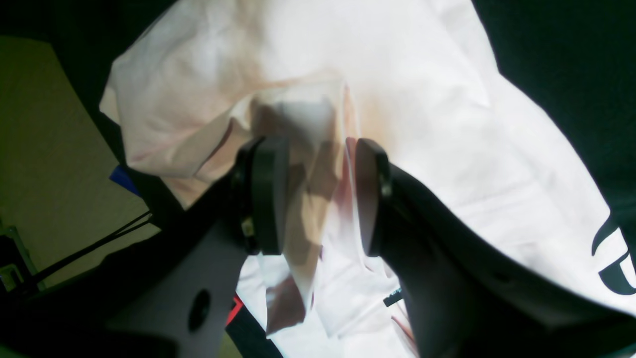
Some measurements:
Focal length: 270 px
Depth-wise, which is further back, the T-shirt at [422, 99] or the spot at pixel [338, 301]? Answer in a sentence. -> The farther one is the spot at pixel [338, 301].
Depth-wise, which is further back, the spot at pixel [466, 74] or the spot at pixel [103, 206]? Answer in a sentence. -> The farther one is the spot at pixel [103, 206].
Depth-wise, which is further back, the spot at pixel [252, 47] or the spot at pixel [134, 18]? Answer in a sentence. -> The farther one is the spot at pixel [134, 18].
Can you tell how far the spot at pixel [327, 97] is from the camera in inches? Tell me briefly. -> Roughly 4.8 inches.
